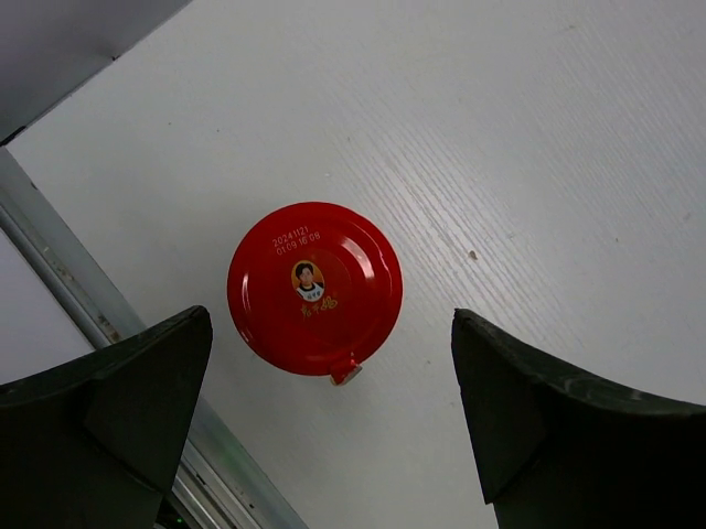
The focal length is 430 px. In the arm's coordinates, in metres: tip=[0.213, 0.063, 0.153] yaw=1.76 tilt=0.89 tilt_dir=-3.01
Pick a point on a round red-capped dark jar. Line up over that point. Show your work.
Round red-capped dark jar: pixel (314, 289)
Spot straight below the gripper: (328, 314)
Error right in the image ≈ -0.005 m
Error up in the image ≈ 0.009 m
Image right, in the arm's axes = (cos(yaw), sin(yaw)) = (cos(1.76), sin(1.76)) = (-0.188, 0.982)
Image up, in the arm's axes = (-sin(yaw), cos(yaw)) = (-0.982, -0.188)
Move = error right × image right + error up × image up = -0.005 × (-0.188, 0.982) + 0.009 × (-0.982, -0.188) = (-0.008, -0.007) m
Target = tip + move = (0.213, 0.063) + (-0.008, -0.007) = (0.205, 0.056) m
Distance to move = √((-0.008)² + (-0.007)²) = 0.011 m
Lined up before the move (within 0.02 m)? 0.011 < 0.02, so yes
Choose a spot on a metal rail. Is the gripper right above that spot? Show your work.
Metal rail: pixel (55, 259)
Spot straight below the gripper: (328, 314)
Error right in the image ≈ -0.184 m
Error up in the image ≈ 0.021 m
Image right, in the arm's axes = (cos(yaw), sin(yaw)) = (cos(1.76), sin(1.76)) = (-0.188, 0.982)
Image up, in the arm's axes = (-sin(yaw), cos(yaw)) = (-0.982, -0.188)
Move = error right × image right + error up × image up = -0.184 × (-0.188, 0.982) + 0.021 × (-0.982, -0.188) = (0.014, -0.185) m
Target = tip + move = (0.213, 0.063) + (0.014, -0.185) = (0.227, -0.122) m
Distance to move = √(0.014² + (-0.185)²) = 0.186 m
Lined up (within 0.02 m)? 0.186 ≥ 0.02, so no
